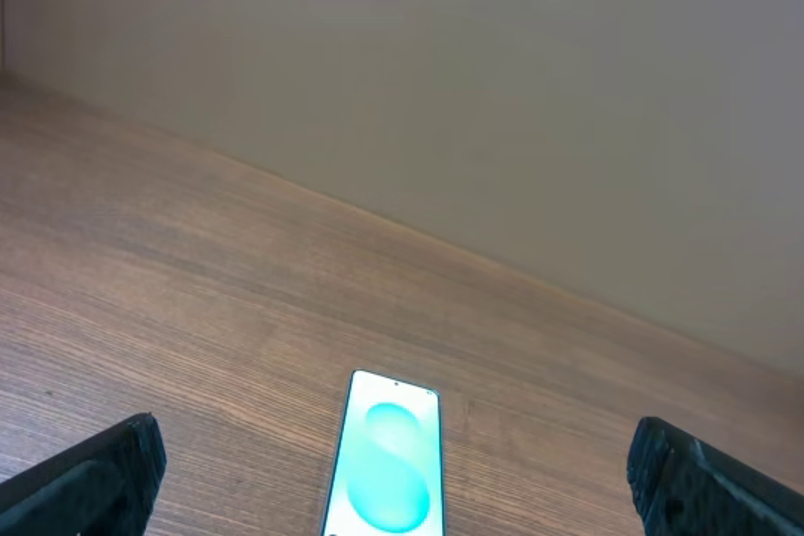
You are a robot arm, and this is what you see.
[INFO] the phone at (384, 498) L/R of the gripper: Left
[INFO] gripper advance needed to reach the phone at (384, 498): 5 inches
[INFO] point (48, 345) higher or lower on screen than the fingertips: Higher
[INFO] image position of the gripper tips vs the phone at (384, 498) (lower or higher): Higher
